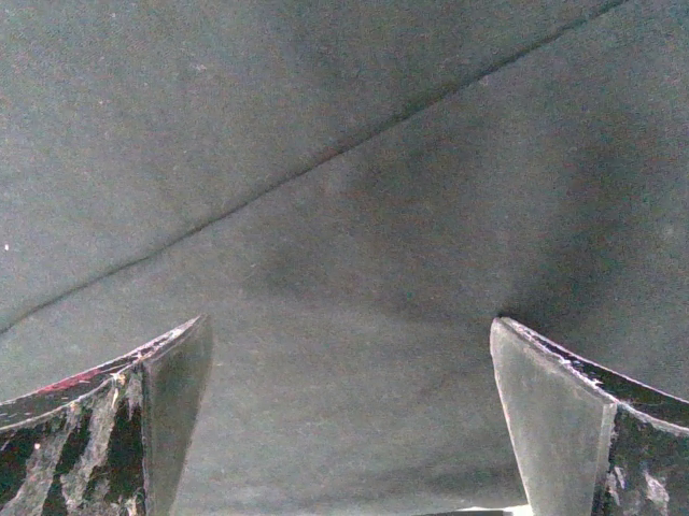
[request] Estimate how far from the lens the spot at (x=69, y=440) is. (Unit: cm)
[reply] Its depth is about 7.5 centimetres.
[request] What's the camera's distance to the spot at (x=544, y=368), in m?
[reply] 0.103 metres from the camera.
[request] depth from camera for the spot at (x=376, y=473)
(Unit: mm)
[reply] I'd estimate 201 millimetres.
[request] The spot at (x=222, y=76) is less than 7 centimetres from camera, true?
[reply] No.
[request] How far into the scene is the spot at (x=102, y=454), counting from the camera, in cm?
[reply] 8.4 centimetres, roughly.
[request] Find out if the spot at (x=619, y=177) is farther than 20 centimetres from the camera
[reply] No.
